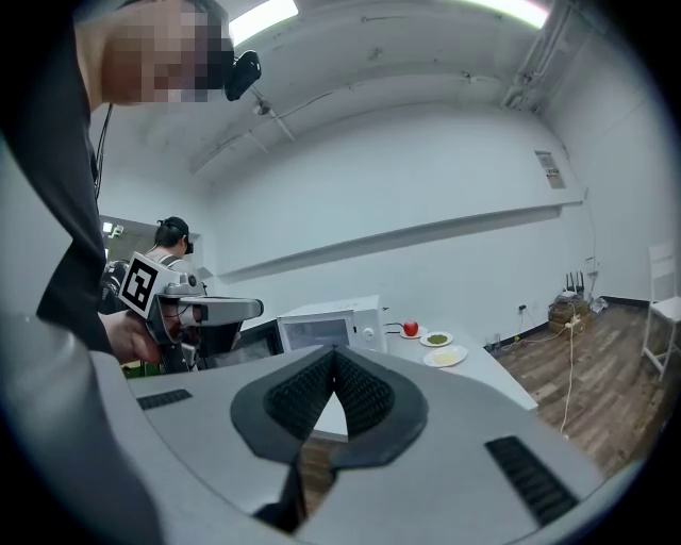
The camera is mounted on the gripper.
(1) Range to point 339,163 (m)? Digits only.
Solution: 1.61
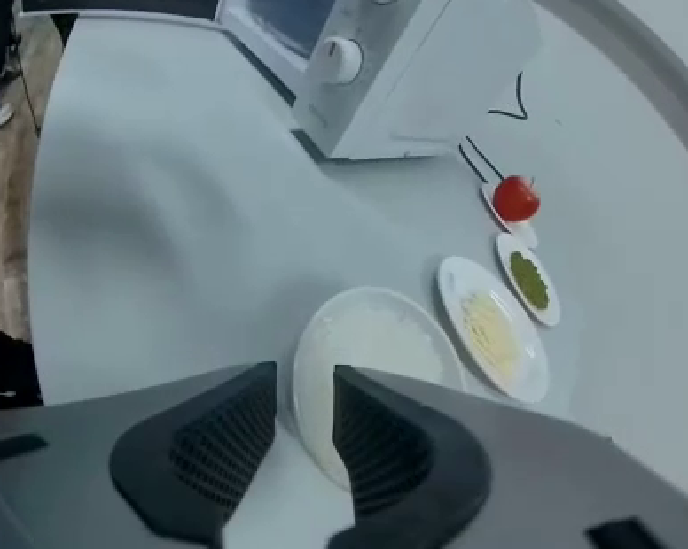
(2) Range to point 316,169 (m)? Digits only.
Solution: 0.25
